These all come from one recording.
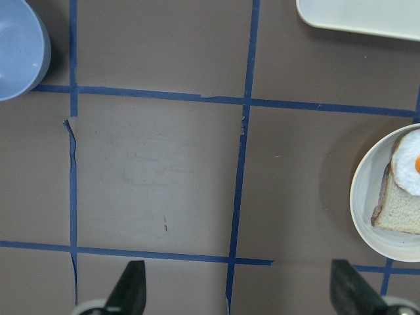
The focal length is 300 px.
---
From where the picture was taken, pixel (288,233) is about 46 centimeters away.
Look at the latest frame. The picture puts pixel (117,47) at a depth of 41 centimeters.
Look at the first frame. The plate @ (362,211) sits 44 centimeters from the camera.
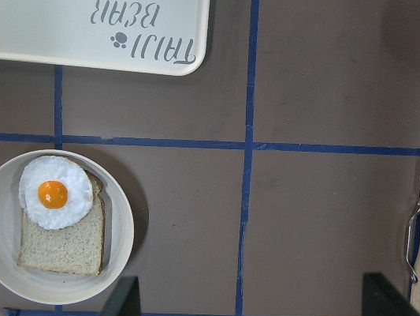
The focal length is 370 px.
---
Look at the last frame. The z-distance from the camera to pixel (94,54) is 45 centimeters.
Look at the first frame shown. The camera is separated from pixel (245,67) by 41 centimeters.
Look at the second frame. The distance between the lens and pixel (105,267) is 49 centimeters.
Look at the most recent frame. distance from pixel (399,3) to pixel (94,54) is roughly 38 centimeters
